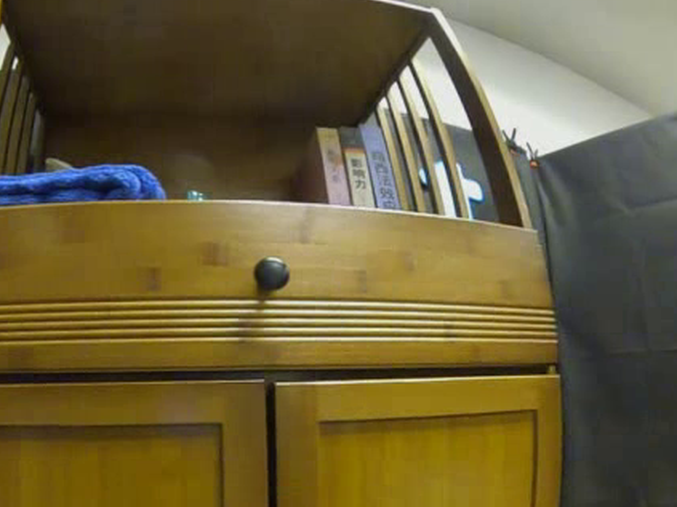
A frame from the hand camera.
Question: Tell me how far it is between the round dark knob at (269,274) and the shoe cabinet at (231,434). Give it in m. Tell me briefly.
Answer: approx 0.136 m

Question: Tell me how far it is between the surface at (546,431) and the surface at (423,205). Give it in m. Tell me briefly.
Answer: approx 0.420 m

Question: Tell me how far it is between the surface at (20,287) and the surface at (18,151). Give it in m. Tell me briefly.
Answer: approx 0.411 m

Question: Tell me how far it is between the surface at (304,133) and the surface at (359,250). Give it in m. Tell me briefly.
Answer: approx 0.587 m

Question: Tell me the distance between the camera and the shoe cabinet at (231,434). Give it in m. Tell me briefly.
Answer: The camera is 0.340 m from the shoe cabinet at (231,434).

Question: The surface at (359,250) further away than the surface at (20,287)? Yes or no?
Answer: Yes.

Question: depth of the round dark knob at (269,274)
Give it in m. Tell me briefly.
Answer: 0.376 m from the camera.

